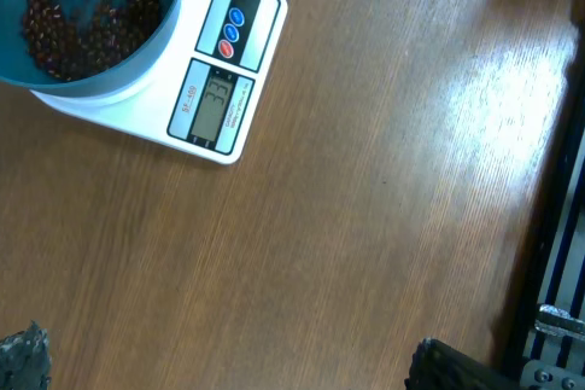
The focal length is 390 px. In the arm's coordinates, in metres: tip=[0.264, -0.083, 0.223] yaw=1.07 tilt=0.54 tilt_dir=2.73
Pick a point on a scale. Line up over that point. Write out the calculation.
Scale: at (185, 106)
Spot straight below the gripper: (249, 280)
Offset right in the picture ≈ -0.053 m
Offset up in the picture ≈ 0.141 m
Picture right, in the arm's axes = (cos(yaw), sin(yaw)) = (cos(1.07), sin(1.07)) = (0.480, 0.877)
Picture up, in the arm's axes = (-sin(yaw), cos(yaw)) = (-0.877, 0.480)
Move = offset right × picture right + offset up × picture up = -0.053 × (0.480, 0.877) + 0.141 × (-0.877, 0.480) = (-0.149, 0.021) m
Target = tip + move = (0.264, -0.083) + (-0.149, 0.021) = (0.115, -0.062) m
Distance to move = √((-0.149)² + 0.021²) = 0.150 m
Already lined up (within 0.02 m)? 0.150 ≥ 0.02, so no
